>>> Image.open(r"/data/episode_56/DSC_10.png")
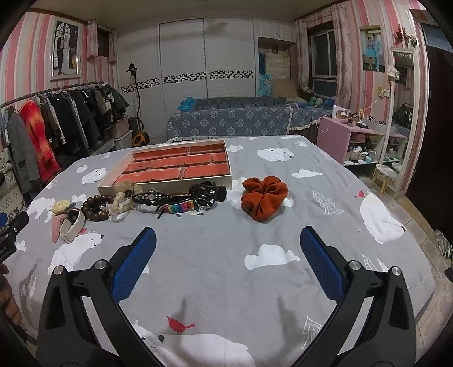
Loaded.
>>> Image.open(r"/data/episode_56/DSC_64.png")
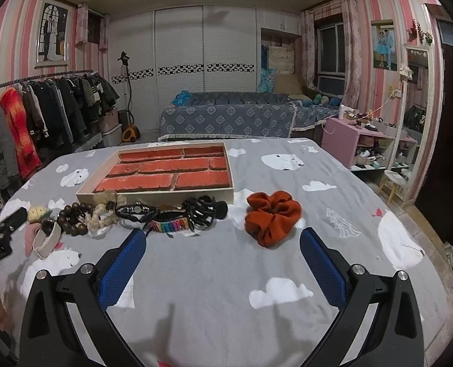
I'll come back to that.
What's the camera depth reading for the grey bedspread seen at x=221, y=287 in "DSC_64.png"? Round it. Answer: 19 cm
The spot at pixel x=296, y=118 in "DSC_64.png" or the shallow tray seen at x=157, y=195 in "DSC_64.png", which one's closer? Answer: the shallow tray seen at x=157, y=195 in "DSC_64.png"
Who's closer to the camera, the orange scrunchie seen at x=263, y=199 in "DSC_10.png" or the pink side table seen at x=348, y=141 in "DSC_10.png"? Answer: the orange scrunchie
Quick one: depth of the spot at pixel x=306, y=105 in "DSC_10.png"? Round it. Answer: 251 cm
